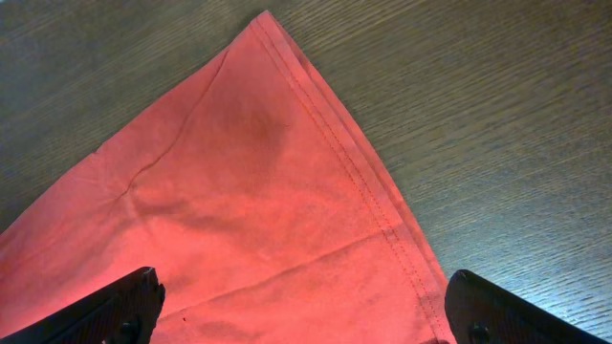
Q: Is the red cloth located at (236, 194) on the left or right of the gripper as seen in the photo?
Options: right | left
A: left
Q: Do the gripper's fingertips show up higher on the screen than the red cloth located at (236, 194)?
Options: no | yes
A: no
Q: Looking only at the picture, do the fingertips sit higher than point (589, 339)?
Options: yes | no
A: yes
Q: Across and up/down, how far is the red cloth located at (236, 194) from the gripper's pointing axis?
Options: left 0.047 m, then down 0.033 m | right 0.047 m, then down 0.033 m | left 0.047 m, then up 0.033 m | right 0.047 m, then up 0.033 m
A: left 0.047 m, then down 0.033 m
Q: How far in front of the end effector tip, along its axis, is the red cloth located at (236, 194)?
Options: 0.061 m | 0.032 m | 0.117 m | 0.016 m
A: 0.117 m
